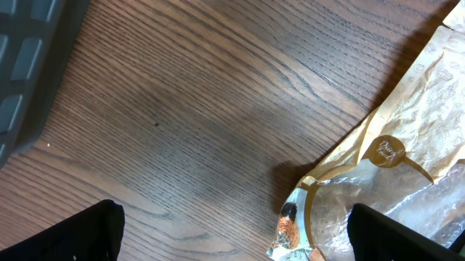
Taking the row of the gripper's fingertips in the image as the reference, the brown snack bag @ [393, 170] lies above it.
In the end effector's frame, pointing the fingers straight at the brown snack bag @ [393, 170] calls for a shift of 109mm right and 22mm down.
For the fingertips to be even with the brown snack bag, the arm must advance 61mm.
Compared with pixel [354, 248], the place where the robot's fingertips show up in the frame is higher.
